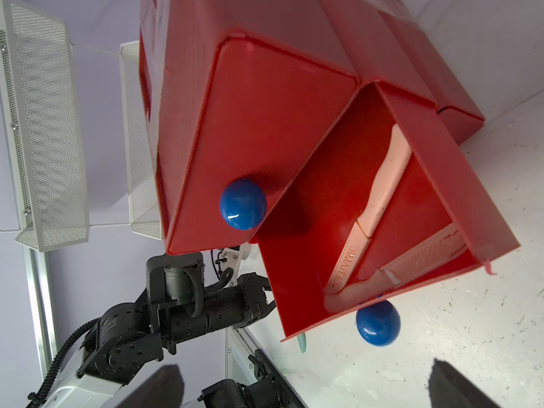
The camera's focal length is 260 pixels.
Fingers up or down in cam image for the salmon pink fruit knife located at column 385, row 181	Up
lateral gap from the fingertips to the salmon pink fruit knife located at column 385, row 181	62 mm right
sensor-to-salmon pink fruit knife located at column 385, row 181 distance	199 mm
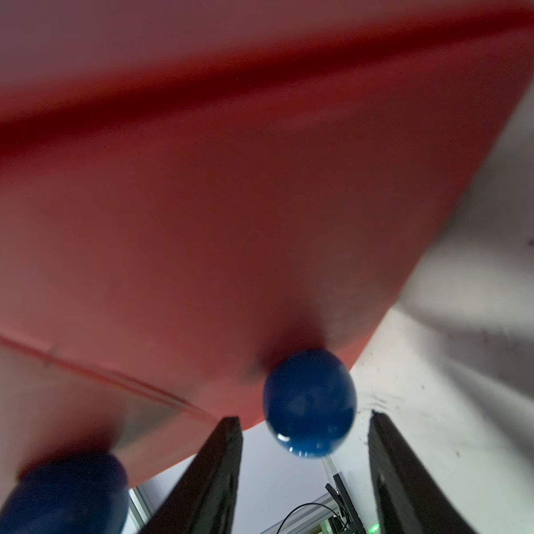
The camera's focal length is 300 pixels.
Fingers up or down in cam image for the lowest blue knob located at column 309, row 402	Up
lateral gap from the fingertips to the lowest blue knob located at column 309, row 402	2 mm right
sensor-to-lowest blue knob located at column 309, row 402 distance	86 mm
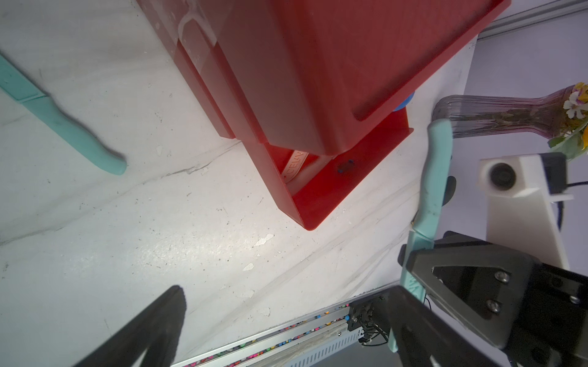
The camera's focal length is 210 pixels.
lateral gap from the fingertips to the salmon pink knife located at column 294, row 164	6 mm right
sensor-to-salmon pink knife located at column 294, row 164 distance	252 mm
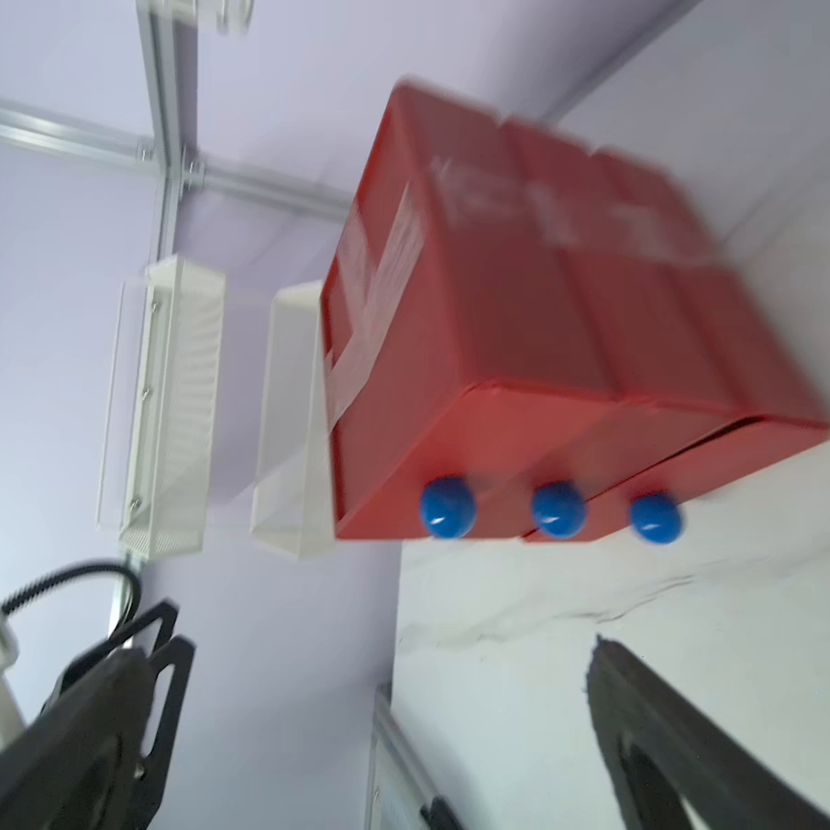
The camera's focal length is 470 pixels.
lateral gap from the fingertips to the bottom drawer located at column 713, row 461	197 mm right
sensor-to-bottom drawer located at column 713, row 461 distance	262 mm
